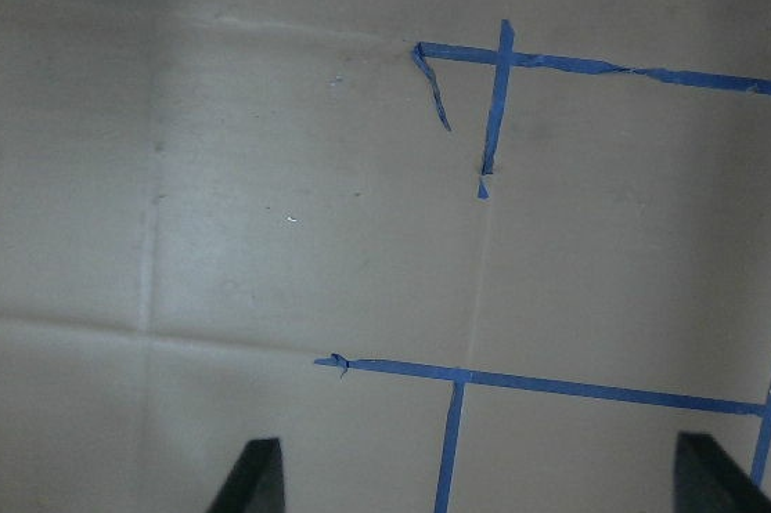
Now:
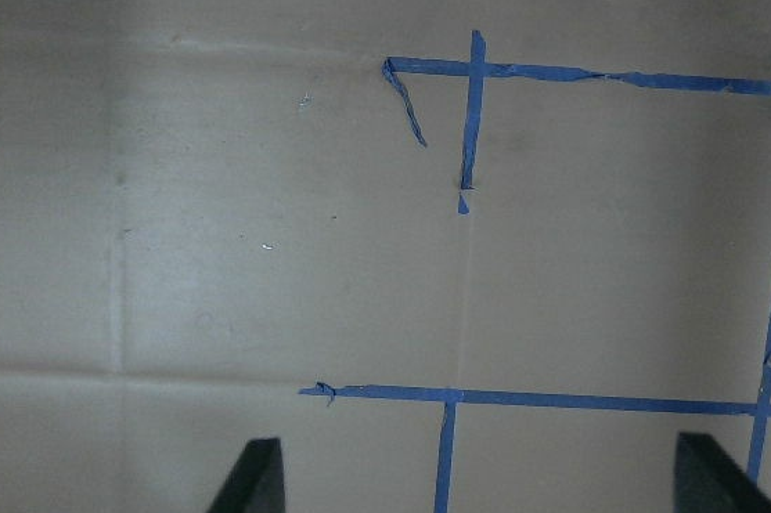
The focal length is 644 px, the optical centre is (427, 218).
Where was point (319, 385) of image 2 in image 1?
[333, 356]
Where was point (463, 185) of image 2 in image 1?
[484, 171]
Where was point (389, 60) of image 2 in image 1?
[420, 45]
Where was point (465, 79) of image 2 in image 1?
[492, 67]
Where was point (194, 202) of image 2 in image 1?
[226, 172]
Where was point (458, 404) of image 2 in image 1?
[467, 384]
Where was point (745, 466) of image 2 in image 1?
[748, 467]
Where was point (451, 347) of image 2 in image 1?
[464, 328]
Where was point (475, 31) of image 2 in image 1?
[504, 20]
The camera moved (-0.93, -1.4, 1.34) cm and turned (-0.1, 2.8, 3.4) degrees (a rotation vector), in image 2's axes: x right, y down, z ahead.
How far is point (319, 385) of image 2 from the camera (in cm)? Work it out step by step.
Match in image 1: (333, 356)
Lens distortion: small
With the camera's turn undone = (333, 356) rotated by (0.1, -2.8, -3.4) degrees = (309, 362)
Shift in y = 362 - 385 = -23 px
Pixels from centre = 362 - 218 = 144 px
Depth = (focal length × move down - pixels from centre × move ahead) / shift = (644 × (-1.4) - 144 × 1.34) / (-23) = (-901.6 - 192.96) / (-23) = -1094.56 / (-23) = 47.6 cm
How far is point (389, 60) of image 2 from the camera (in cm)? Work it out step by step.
Match in image 1: (420, 45)
Lens distortion: small
With the camera's turn undone = (420, 45) rotated by (0.1, -2.8, -3.4) degrees = (378, 45)
Shift in y = 45 - 60 = -15 px
Pixels from centre = 45 - 218 = -173 px
Depth = (focal length × move down - pixels from centre × move ahead) / shift = (644 × (-1.4) - (-173) × 1.34) / (-15) = (-901.6 - (-231.82)) / (-15) = -669.78 / (-15) = 44.7 cm
